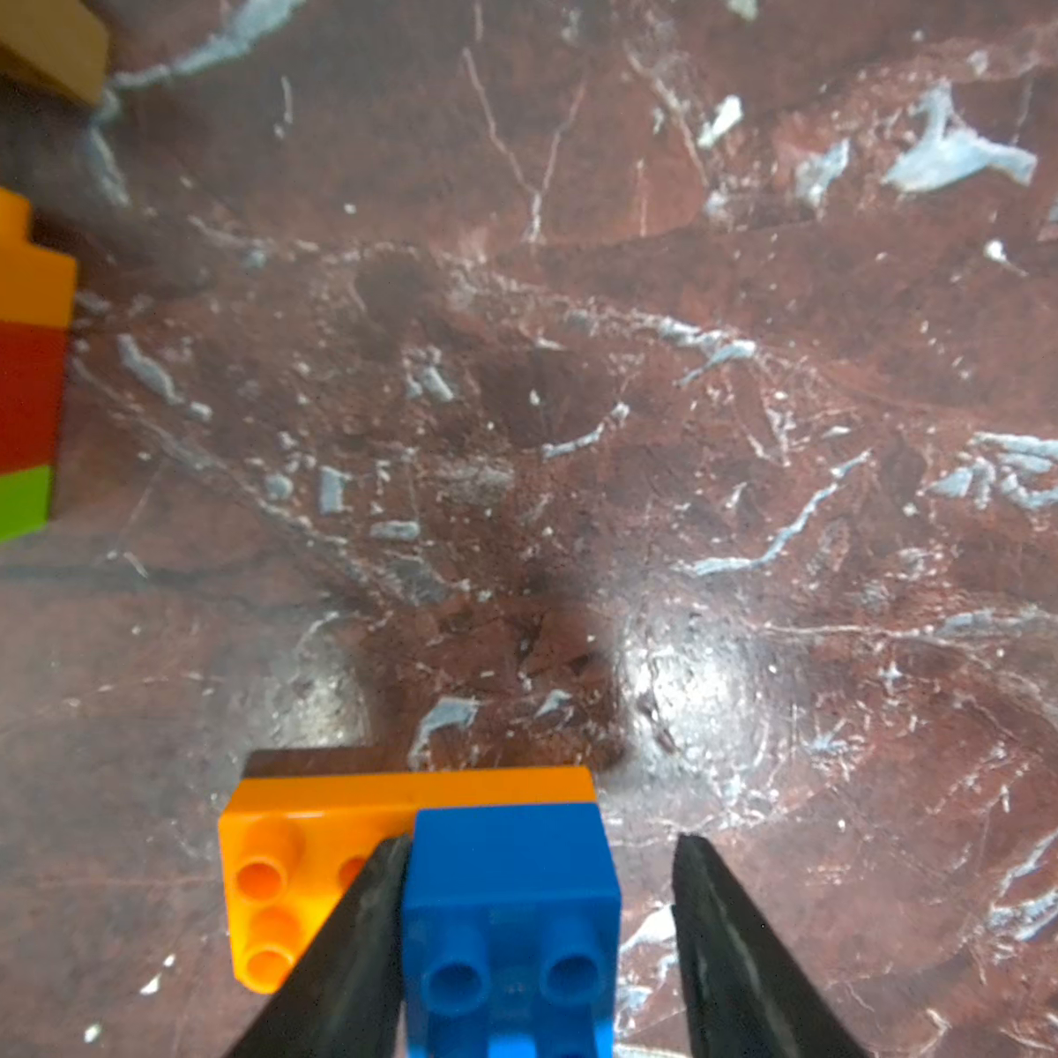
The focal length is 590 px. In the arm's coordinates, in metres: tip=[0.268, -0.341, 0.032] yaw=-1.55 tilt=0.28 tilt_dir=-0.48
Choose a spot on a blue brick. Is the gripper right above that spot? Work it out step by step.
Blue brick: at (512, 918)
Going straight down, the gripper lands at: (540, 863)
Offset right in the picture ≈ -0.006 m
Offset up in the picture ≈ 0.001 m
Picture right, in the arm's axes = (cos(yaw), sin(yaw)) = (cos(-1.55), sin(-1.55)) = (0.021, -1.000)
Picture up, in the arm's axes = (-sin(yaw), cos(yaw)) = (1.000, 0.021)
Move = offset right × picture right + offset up × picture up = -0.006 × (0.021, -1.000) + 0.001 × (1.000, 0.021) = (0.001, 0.006) m
Target = tip + move = (0.268, -0.341) + (0.001, 0.006) = (0.269, -0.335) m
Length of the move = √(0.001² + 0.006²) = 0.006 m
Lined up (within 0.02 m)? 0.006 < 0.02, so yes
